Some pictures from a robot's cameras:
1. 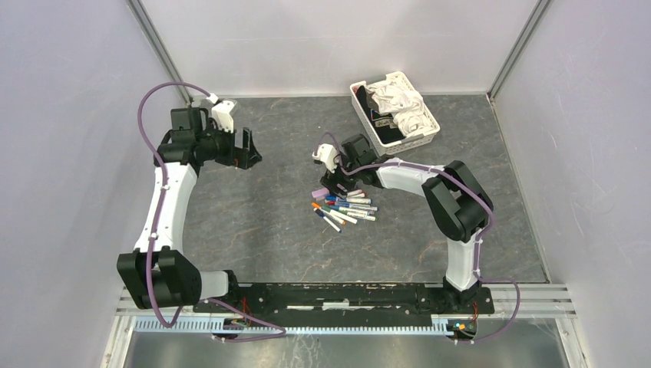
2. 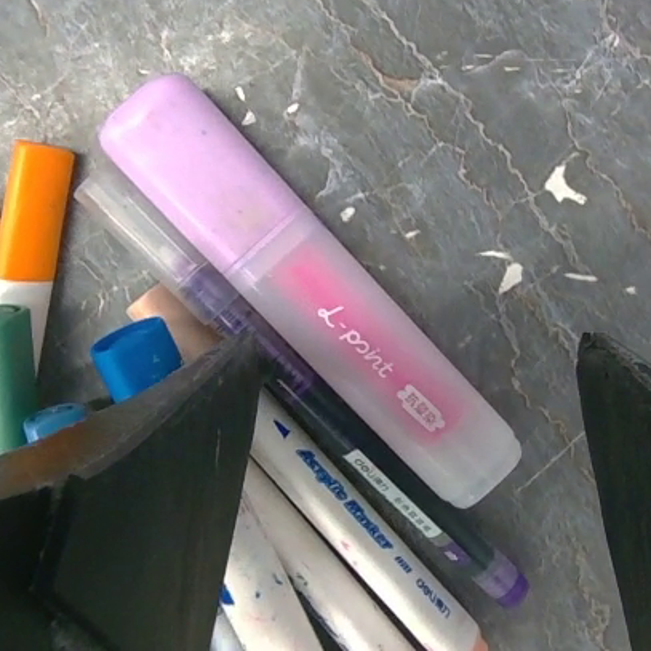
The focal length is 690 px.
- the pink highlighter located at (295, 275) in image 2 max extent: 11.7 cm.
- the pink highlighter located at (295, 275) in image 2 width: 2.3 cm.
